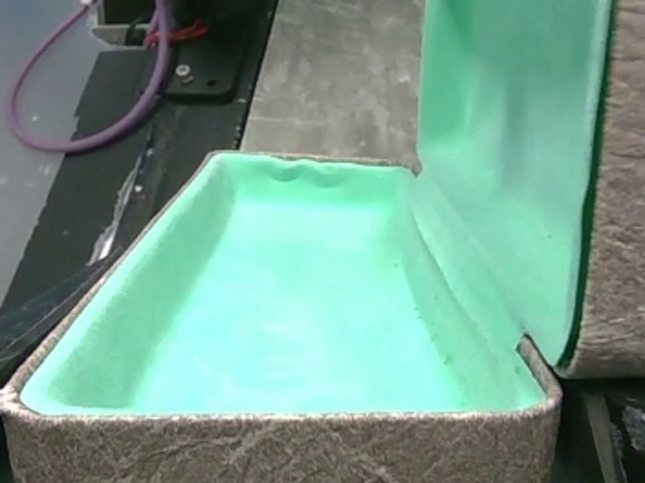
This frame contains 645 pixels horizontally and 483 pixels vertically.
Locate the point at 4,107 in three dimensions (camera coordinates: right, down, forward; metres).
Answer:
(-0.233, -0.099, 0.521)

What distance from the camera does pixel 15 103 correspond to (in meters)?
0.521

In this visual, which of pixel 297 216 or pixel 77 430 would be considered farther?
pixel 297 216

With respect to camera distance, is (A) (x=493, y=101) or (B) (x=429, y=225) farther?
(B) (x=429, y=225)

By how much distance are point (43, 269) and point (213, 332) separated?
1.136ft

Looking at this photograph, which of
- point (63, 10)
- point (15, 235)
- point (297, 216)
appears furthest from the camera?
point (63, 10)

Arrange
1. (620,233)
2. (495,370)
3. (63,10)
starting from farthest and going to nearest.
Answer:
1. (63,10)
2. (495,370)
3. (620,233)

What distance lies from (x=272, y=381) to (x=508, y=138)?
0.051 metres

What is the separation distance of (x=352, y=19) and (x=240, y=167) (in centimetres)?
34.5

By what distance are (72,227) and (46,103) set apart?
12.1 cm

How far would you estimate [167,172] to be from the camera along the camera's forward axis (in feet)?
1.532

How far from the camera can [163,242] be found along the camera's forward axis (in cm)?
13.4

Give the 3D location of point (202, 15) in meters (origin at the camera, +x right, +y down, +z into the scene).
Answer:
(-0.088, -0.166, 0.519)

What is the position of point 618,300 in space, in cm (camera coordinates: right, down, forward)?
(3.2, 0.6, 7.8)

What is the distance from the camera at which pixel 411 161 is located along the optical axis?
444 mm

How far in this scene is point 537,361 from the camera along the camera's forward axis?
9.7cm

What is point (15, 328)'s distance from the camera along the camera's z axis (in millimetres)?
105

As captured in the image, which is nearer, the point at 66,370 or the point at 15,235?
the point at 66,370

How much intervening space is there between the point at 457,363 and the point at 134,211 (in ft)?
1.207

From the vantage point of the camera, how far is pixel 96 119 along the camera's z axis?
499 millimetres

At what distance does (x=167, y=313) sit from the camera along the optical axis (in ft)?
0.412

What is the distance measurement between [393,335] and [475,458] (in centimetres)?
4.8

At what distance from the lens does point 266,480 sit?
81mm
